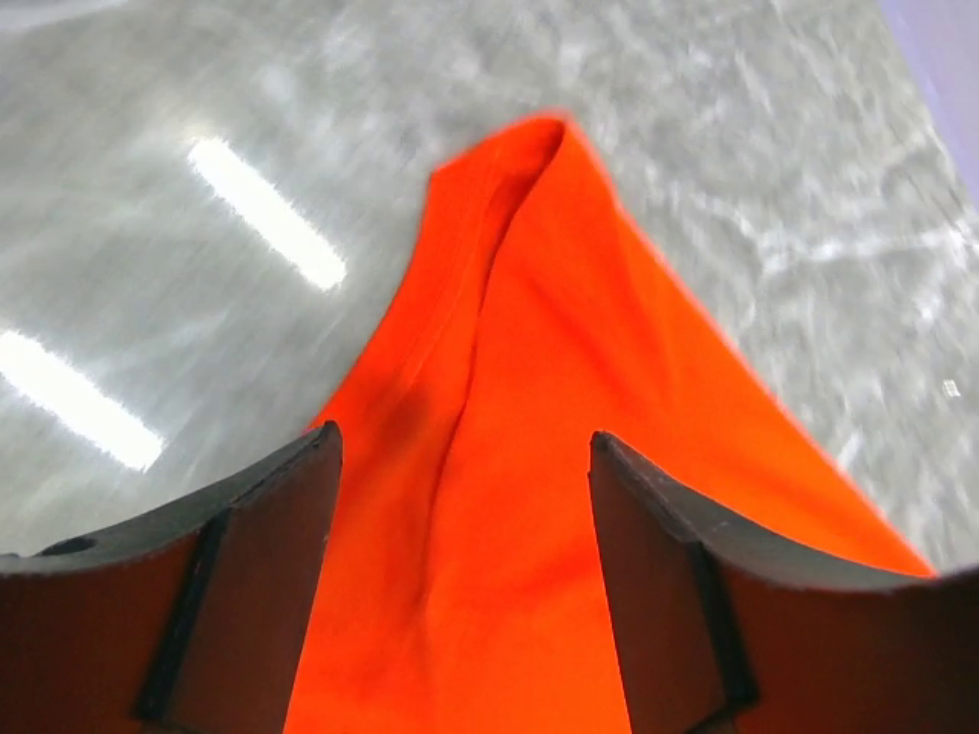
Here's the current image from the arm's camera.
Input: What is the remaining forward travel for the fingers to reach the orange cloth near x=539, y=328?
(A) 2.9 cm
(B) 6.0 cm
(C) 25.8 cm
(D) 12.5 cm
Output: D
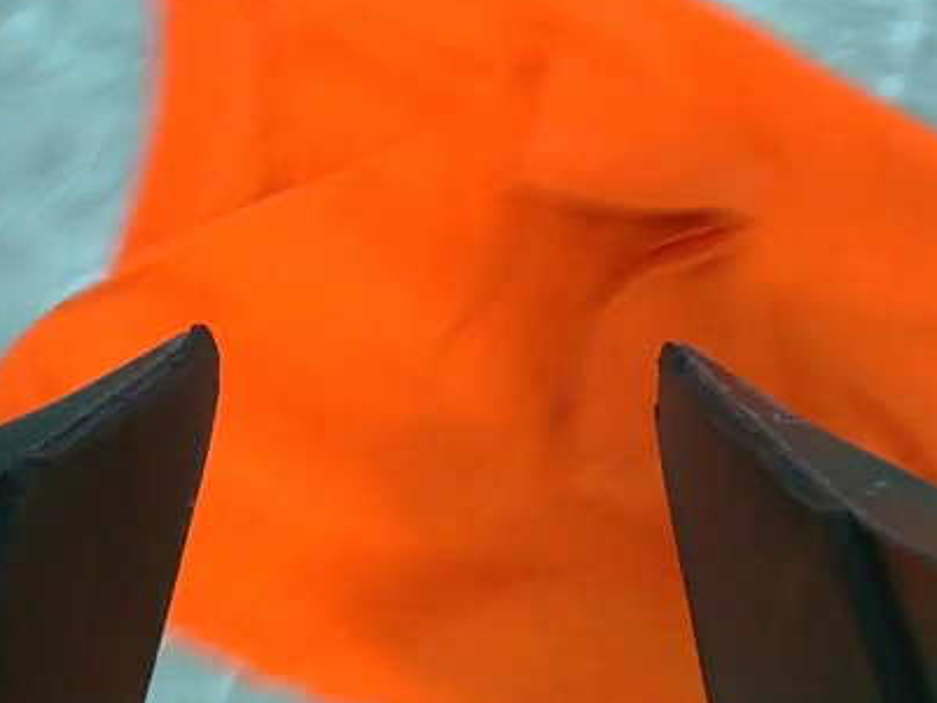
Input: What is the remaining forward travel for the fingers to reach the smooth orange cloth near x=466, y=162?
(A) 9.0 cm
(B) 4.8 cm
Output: A
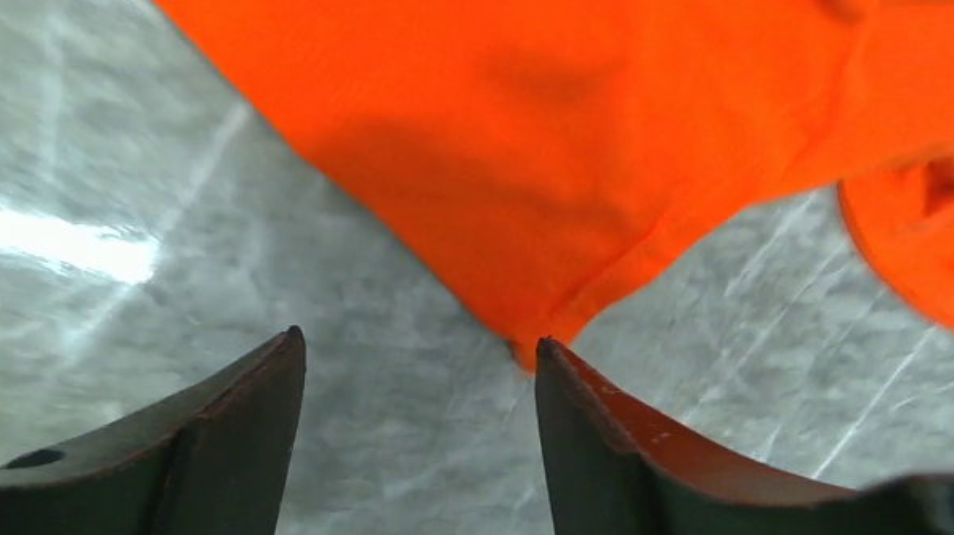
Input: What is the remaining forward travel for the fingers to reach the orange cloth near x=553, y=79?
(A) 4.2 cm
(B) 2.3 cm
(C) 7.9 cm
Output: C
